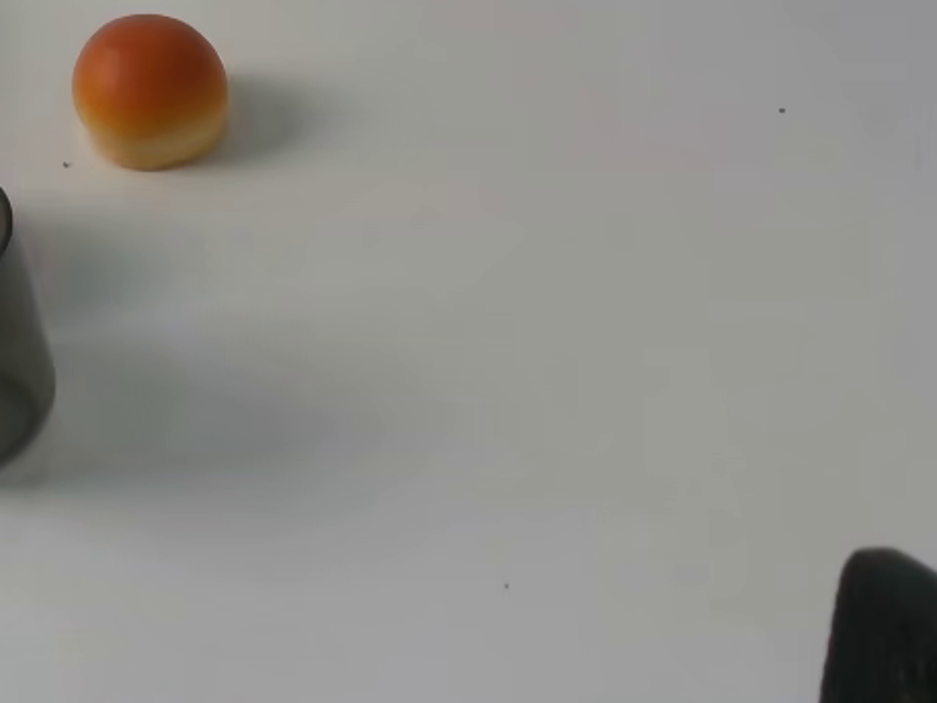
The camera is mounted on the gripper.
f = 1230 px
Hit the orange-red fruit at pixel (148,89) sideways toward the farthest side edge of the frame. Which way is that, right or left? Right.
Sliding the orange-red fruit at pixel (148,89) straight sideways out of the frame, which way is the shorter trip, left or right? Left.
